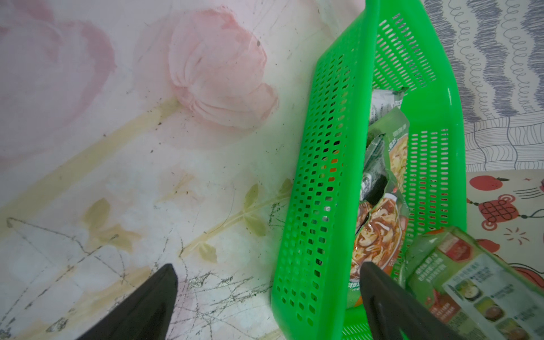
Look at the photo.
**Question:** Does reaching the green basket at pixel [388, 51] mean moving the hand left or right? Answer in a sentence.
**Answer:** To grasp the green basket at pixel [388, 51], the jaws have to slide right.

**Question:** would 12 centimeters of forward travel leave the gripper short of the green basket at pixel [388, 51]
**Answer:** yes

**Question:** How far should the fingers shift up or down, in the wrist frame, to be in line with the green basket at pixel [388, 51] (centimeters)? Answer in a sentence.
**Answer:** Looking through the wrist camera, the vertical separation between the gripper's forward line and the green basket at pixel [388, 51] is 10 centimeters up.

